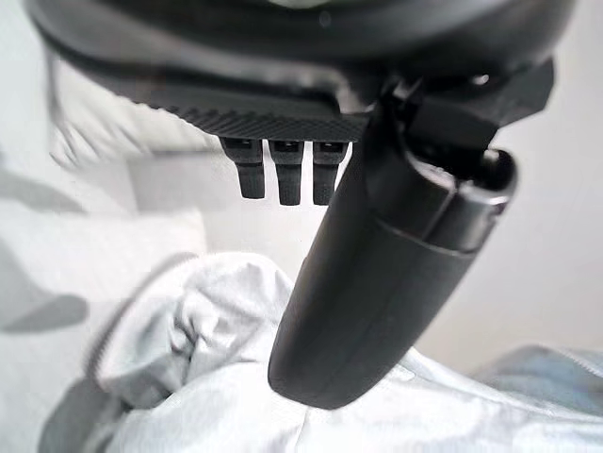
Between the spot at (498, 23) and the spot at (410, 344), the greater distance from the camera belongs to the spot at (410, 344).
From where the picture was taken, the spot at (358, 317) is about 7.1 centimeters away.
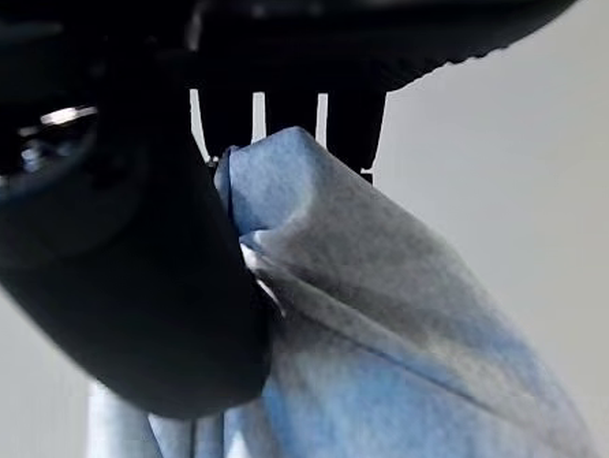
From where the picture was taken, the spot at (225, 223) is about 7.0 centimeters away.
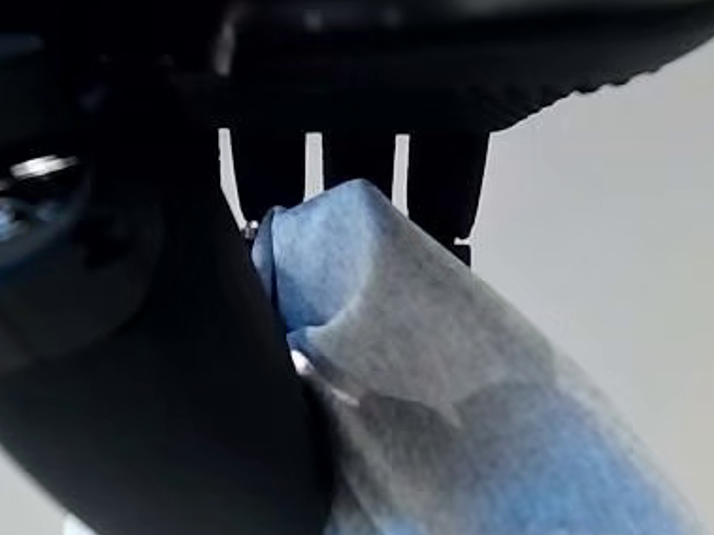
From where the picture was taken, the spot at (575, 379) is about 7.9 centimeters away.
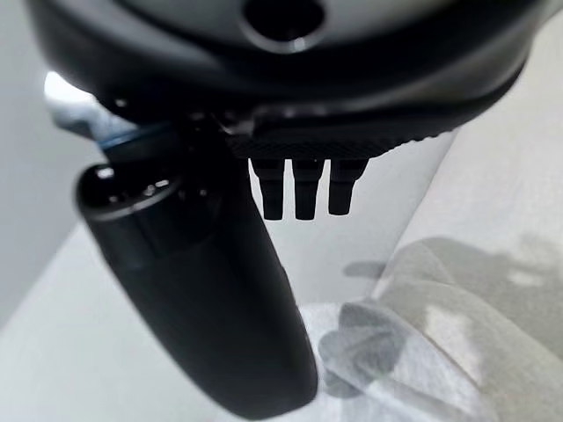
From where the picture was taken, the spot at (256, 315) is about 7.6 centimeters away.
